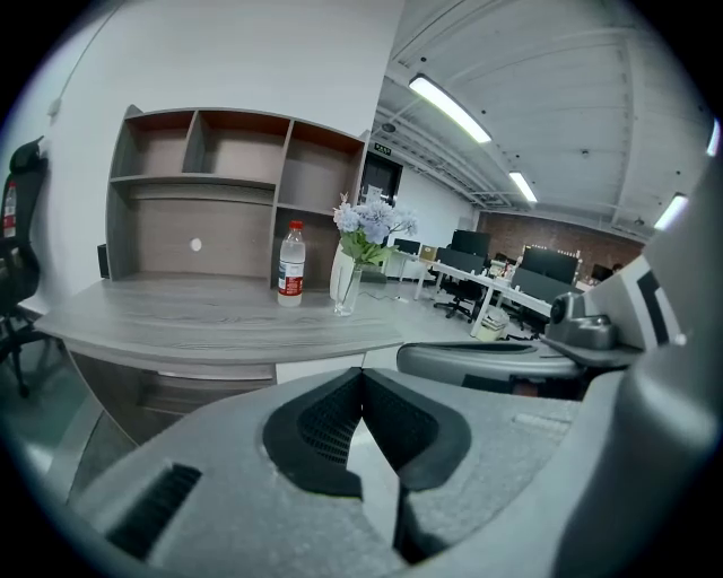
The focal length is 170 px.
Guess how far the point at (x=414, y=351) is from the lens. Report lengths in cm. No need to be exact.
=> 10 centimetres
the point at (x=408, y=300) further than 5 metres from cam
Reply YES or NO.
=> NO
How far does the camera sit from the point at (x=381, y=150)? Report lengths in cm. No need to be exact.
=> 247 centimetres
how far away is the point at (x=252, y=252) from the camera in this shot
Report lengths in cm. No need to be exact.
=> 57 centimetres
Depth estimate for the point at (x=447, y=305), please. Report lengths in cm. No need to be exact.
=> 281 centimetres
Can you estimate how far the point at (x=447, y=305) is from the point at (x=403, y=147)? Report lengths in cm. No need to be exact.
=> 323 centimetres
